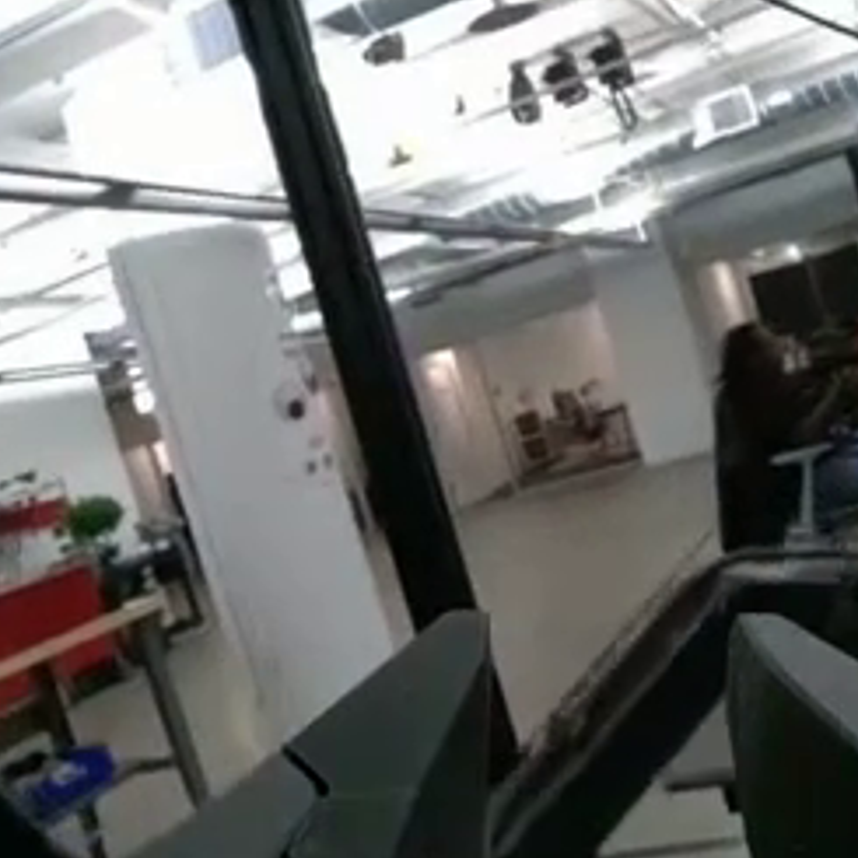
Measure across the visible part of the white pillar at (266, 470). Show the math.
Actual size: about 65.3 cm
Opposite edges: (185, 496), (332, 451)
Apparent size = sqrt((332 - 185)^2 + (496 - 451)^2) = 154 px
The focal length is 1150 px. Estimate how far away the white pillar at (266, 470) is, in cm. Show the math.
Depth = focal length * actual size / apparent size = 1150 * 65.3 / 154 = 487.6 cm
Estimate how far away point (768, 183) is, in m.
5.433
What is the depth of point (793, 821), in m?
0.088
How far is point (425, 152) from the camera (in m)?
5.351
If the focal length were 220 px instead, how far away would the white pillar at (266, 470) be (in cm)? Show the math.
Depth = focal length * actual size / apparent size = 220 * 65.3 / 154 = 93.3 cm
